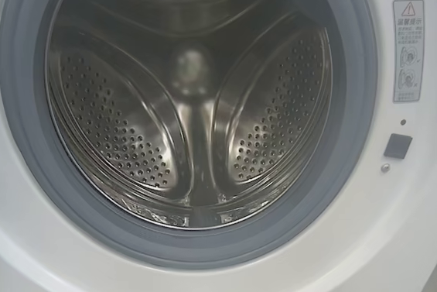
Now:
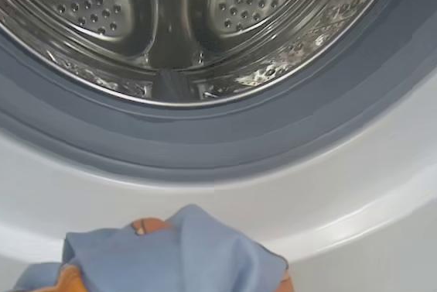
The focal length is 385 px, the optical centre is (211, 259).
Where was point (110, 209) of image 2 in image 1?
[154, 286]
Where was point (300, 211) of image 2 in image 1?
[272, 288]
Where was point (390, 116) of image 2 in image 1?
[313, 229]
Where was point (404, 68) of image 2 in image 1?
[312, 204]
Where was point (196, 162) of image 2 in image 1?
[203, 258]
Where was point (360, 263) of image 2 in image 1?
out of view
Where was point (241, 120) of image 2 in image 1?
[229, 235]
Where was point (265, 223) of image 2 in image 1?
out of view
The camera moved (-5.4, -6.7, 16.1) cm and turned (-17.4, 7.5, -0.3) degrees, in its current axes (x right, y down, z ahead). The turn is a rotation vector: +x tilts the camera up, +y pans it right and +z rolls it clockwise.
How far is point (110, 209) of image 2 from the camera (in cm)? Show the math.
In image 1: (154, 286)
Lens distortion: small
Corrected for the turn = (154, 286) rotated by (17.4, -7.5, 0.3) degrees = (99, 166)
Shift in y = 166 - 209 = -43 px
Pixels from centre = 166 - 259 = -93 px
Depth = (focal length * move down - pixels from centre * move ahead) / shift = (385 * (-6.7) - (-93) * 16.1) / (-43) = (-2579.5 - (-1497.3)) / (-43) = -1082.2 / (-43) = 25.2 cm
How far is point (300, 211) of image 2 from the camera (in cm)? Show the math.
In image 1: (272, 288)
Lens distortion: small
Corrected for the turn = (272, 288) rotated by (17.4, -7.5, 0.3) degrees = (222, 170)
Shift in x = 222 - 300 = -78 px
Pixels from centre = 222 - 211 = 11 px
Depth = (focal length * move right - pixels from centre * move ahead) / shift = (385 * (-5.4) - 11 * 16.1) / (-78) = (-2079 - 177.1) / (-78) = -2256.1 / (-78) = 28.9 cm
